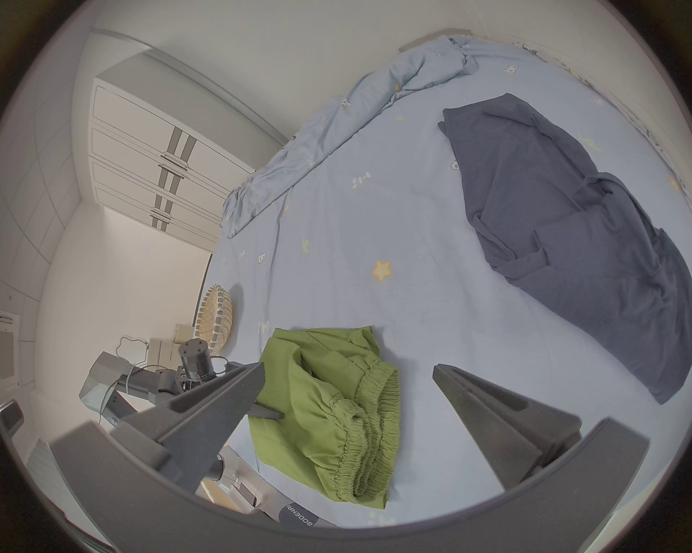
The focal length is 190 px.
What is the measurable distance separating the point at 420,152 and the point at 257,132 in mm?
1557

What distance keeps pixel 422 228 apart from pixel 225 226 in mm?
1138

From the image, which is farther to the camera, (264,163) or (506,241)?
(264,163)

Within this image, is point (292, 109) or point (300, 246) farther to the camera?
point (292, 109)

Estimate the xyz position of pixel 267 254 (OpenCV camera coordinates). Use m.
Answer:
(-0.245, -0.072, 0.566)

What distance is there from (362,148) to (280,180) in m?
0.384

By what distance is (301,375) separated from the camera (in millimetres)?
234

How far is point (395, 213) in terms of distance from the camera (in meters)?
0.311

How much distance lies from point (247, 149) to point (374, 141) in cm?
118.8

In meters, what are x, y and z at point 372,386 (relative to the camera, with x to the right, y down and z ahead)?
(0.032, 0.127, 0.200)

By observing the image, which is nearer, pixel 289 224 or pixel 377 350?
pixel 377 350

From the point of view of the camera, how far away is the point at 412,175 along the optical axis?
31.4 centimetres

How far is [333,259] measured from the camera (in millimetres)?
369

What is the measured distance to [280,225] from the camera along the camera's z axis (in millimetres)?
580

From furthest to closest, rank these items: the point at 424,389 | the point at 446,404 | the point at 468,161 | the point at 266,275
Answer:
the point at 266,275 → the point at 468,161 → the point at 424,389 → the point at 446,404

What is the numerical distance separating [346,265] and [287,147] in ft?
2.872

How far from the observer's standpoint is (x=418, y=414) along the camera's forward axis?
0.187m

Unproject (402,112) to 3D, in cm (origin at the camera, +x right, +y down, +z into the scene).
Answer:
(16.1, -46.2, 40.4)

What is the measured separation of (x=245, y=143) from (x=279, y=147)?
1.186 ft

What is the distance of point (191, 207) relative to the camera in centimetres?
139.7

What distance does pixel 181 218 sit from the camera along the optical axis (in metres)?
1.511

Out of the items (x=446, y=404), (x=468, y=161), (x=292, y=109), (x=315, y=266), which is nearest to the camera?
(x=446, y=404)

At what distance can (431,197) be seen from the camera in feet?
0.904
